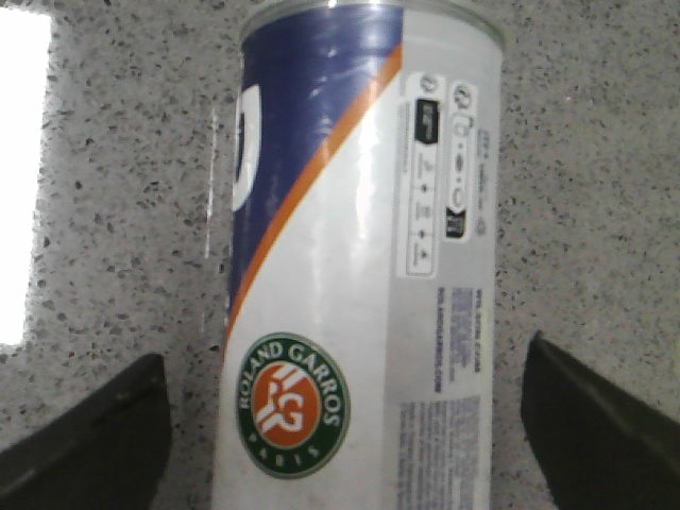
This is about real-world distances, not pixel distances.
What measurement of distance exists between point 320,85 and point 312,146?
0.012 metres

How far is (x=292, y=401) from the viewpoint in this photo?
10.2 centimetres

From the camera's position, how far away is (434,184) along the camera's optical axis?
0.108 m

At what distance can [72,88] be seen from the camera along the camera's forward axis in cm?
14.6

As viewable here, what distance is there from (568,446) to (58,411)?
12.7 centimetres

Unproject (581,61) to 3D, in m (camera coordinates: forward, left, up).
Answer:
(0.210, -0.095, 0.073)

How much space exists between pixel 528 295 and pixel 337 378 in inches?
4.71

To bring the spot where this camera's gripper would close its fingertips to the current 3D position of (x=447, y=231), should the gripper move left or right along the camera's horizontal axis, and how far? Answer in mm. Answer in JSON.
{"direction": "right", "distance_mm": 21}

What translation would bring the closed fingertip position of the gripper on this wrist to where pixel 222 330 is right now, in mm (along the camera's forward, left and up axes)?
(40, 37, 6)

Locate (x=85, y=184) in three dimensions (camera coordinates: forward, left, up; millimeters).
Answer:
(146, 72, 17)

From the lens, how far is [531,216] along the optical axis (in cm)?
19.9

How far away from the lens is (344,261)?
0.103 metres

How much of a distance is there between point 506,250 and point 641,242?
0.222 ft

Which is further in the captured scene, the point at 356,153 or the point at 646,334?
the point at 646,334

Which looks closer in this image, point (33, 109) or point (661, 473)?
point (661, 473)

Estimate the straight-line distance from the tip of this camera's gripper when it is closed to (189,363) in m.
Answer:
0.059

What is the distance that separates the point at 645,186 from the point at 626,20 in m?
0.070

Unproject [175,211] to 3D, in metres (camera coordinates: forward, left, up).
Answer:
(0.154, 0.050, 0.009)

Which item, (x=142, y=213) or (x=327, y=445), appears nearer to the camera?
(x=327, y=445)

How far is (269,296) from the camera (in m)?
0.105

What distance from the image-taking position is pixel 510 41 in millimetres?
199

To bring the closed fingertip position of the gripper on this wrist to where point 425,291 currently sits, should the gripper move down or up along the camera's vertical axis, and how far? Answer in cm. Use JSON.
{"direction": "up", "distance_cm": 2.2}

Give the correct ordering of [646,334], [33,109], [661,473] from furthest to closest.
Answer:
[646,334] → [33,109] → [661,473]

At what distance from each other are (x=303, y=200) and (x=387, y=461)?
0.054 meters

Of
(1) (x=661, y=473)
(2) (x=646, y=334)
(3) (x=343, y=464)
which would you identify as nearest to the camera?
(1) (x=661, y=473)

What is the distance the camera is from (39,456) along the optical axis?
7.6 centimetres

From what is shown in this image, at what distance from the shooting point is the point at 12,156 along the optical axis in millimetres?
140
